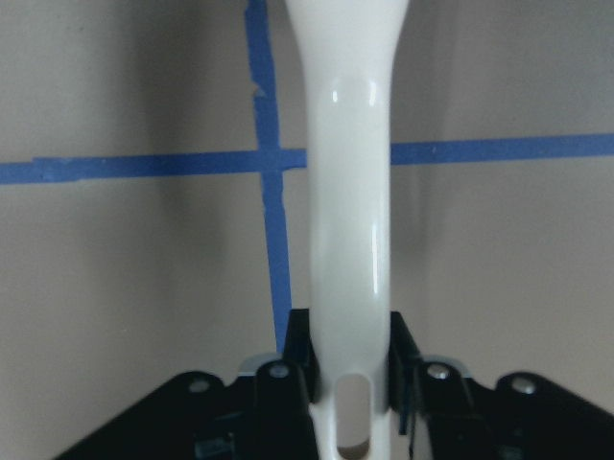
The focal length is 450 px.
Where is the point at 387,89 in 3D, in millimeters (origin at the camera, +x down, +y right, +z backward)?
(-39, 20, -124)

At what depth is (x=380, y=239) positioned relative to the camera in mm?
127

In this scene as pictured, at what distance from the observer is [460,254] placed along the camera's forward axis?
0.218 metres

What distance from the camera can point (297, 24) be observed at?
122 mm

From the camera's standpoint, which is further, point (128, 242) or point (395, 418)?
point (128, 242)

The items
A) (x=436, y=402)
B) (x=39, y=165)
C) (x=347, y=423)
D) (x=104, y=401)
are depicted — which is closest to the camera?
(x=436, y=402)

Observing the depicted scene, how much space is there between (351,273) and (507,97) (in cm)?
11.5

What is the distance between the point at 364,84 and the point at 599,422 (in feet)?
0.312

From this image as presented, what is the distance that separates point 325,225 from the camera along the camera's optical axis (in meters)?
0.126

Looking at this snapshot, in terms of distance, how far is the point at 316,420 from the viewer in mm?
133

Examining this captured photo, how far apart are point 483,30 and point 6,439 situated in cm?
33.2

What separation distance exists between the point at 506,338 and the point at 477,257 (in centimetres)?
5.5

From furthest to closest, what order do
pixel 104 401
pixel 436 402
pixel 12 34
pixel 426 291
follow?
pixel 104 401 > pixel 426 291 > pixel 12 34 > pixel 436 402

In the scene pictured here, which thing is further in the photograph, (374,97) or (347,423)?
(347,423)

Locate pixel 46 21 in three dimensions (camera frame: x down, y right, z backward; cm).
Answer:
(-8.0, -10.3, -17.1)

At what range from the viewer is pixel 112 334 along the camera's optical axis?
0.765ft

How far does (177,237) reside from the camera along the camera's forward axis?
211mm

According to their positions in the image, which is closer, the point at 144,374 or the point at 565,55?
the point at 565,55

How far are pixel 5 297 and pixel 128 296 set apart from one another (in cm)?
6.1

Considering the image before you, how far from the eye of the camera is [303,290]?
0.740ft

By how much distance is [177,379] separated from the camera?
4.07 inches

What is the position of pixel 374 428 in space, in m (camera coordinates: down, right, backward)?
(0.060, 0.018, -0.135)

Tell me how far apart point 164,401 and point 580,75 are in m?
0.195
